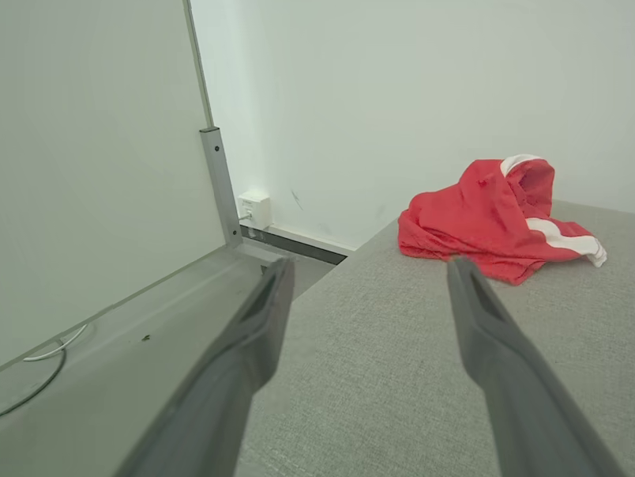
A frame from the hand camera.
Let me know the depth of the garment at pixel column 493, row 218. About 37.2 centimetres.
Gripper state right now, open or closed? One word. Open
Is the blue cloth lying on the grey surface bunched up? It's bunched up, but it's red and white, not blue.
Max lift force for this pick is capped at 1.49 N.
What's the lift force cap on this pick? 1.49 N
Which one is less deep in the scene, the surface at column 550, row 175 or the surface at column 236, row 141? It looks like the surface at column 550, row 175 is nearer.
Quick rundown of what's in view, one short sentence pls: A crumpled cloth on a grey surface, two gripper fingers, a panel with a metal post, a white wall box and some cables.
